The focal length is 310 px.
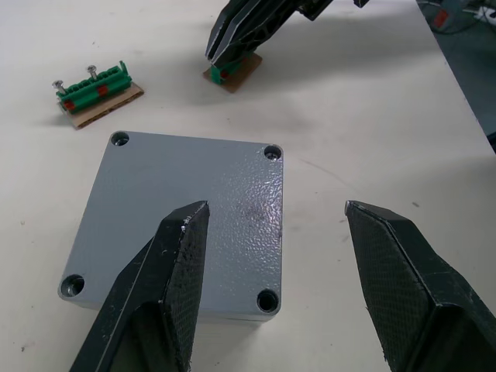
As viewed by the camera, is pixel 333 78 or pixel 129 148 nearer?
pixel 129 148

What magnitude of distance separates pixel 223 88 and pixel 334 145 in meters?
0.092

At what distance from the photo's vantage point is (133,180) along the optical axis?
0.124 m

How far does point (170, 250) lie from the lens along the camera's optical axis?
6.6 cm

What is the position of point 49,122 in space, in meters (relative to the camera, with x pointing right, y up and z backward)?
(-0.136, 0.042, -0.204)

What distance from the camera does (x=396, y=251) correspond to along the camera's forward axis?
6.7 cm

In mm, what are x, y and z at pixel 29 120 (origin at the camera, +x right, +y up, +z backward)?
(-150, 44, -204)

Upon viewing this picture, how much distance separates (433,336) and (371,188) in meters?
0.148

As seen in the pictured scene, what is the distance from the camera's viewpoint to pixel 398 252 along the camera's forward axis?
6.6 centimetres

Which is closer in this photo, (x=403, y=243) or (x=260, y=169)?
(x=403, y=243)

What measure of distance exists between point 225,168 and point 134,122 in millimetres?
111

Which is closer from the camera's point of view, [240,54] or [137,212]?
[137,212]

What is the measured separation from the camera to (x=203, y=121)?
0.697 ft

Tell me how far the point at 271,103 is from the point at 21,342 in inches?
7.80

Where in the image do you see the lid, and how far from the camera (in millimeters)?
[186,226], 73 millimeters

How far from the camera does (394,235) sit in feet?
0.228

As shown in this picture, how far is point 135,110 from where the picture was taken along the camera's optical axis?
213mm

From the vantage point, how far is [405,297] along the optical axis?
6.3cm
